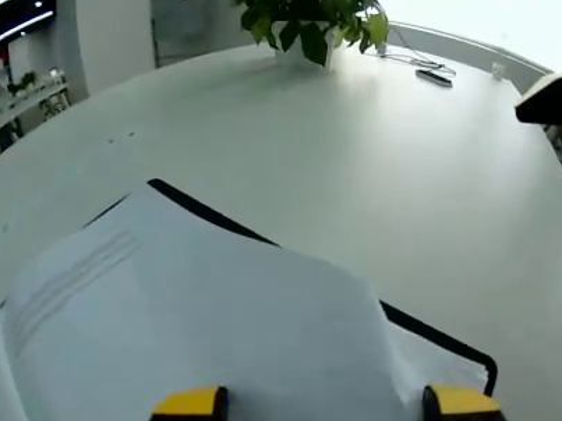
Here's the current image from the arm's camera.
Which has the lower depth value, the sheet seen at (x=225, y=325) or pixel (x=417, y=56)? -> The sheet seen at (x=225, y=325)
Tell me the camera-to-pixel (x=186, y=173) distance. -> Approximately 28.2 cm
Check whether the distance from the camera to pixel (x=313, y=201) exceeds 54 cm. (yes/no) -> No
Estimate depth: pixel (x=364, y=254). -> Approximately 18.8 cm
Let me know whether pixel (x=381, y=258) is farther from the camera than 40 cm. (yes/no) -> No
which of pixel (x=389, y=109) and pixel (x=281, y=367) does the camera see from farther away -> Pixel (x=389, y=109)
